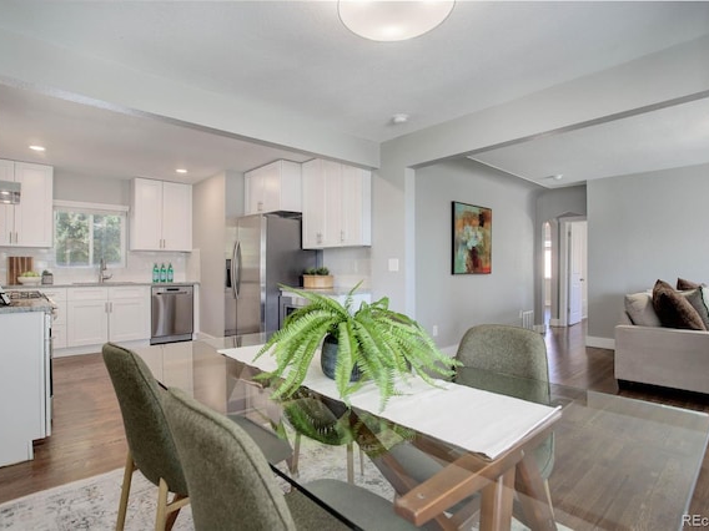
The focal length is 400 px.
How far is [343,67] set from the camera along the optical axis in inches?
96.7

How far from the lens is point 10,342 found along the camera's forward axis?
7.70 feet

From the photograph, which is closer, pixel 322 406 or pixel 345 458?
pixel 345 458

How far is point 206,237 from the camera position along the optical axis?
5678mm

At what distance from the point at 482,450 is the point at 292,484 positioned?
1.55ft

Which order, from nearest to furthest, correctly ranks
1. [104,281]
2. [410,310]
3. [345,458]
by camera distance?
[345,458], [410,310], [104,281]

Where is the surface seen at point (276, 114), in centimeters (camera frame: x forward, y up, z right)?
(310, 118, -61)

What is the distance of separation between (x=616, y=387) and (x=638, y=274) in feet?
7.37

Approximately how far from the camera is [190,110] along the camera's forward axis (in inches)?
107

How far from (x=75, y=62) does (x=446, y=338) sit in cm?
413

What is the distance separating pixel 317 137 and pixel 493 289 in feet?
11.3

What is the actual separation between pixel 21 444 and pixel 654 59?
14.2 feet

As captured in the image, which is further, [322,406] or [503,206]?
[503,206]

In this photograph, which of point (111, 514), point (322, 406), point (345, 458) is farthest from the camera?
point (111, 514)

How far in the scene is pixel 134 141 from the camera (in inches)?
157

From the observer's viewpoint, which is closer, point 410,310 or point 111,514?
point 111,514

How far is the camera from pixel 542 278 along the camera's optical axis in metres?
6.58

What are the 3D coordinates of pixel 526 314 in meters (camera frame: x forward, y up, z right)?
(6.24, -0.78, 2.73)

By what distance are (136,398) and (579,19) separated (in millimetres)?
2554

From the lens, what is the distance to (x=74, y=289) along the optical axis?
192 inches

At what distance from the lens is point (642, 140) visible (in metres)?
3.92

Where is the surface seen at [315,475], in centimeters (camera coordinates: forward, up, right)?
(102, -54, -10)

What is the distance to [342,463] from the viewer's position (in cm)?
109
